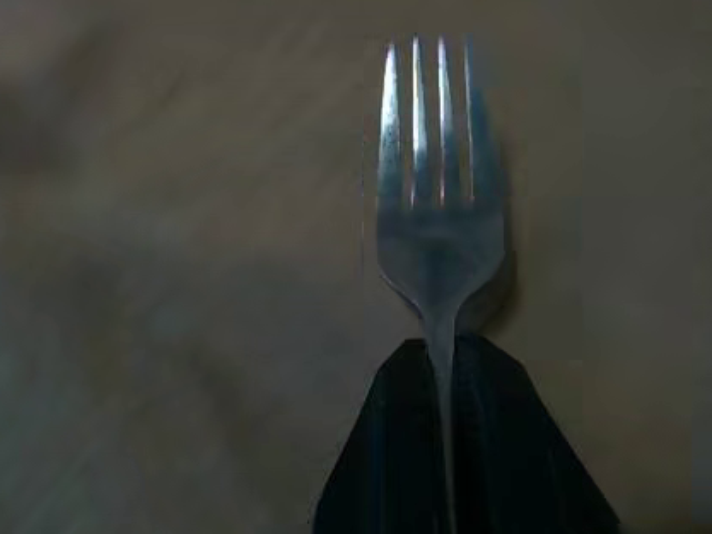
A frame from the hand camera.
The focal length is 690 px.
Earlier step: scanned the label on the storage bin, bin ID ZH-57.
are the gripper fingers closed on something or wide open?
They look closed around the handle, with no wide gap between them.

For this image, determine the depth of pixel (62,389).
12 centimeters

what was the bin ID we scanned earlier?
ZH-57

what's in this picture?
A metal fork with its tines pointing up the image, its handle between two dark gripper fingers, over a blurry brownish surface in dim light.

Pixel (282,227) is it farther from camera than pixel (437,354)?
yes

In this image, is the fork at (441,186) over 28 centimeters away from the camera?
no

